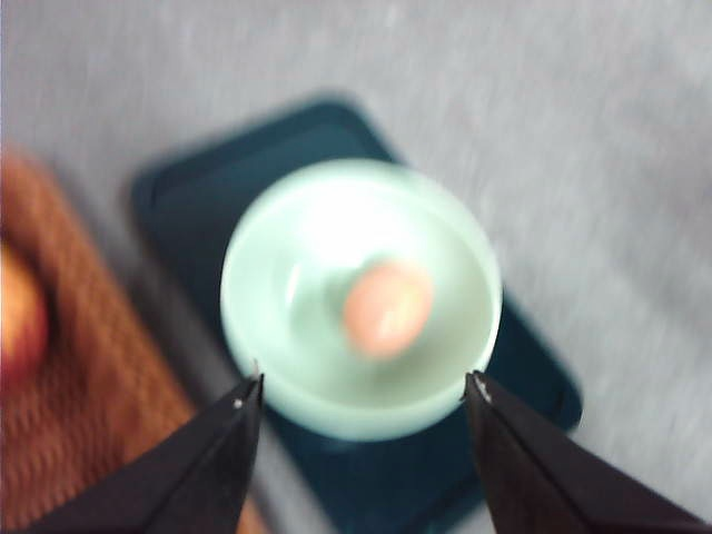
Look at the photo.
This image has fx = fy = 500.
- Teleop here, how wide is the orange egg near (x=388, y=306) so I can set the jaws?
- To fit around the orange egg near (x=388, y=306), the fingers should spread 0.049 metres.
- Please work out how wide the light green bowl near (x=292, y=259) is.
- Edge to edge, the light green bowl near (x=292, y=259) spans 0.138 metres.
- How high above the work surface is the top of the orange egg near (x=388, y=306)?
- Measured up from the work surface, the highest point of the orange egg near (x=388, y=306) is at 0.017 metres.
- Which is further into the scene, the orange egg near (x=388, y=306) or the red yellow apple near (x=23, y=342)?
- Ranking the orange egg near (x=388, y=306) and the red yellow apple near (x=23, y=342) by depth, the farther comes out as the orange egg.
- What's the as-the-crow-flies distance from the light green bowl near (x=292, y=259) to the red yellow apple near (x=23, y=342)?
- Measured in 3D, the distance from the light green bowl near (x=292, y=259) to the red yellow apple near (x=23, y=342) is 0.130 metres.
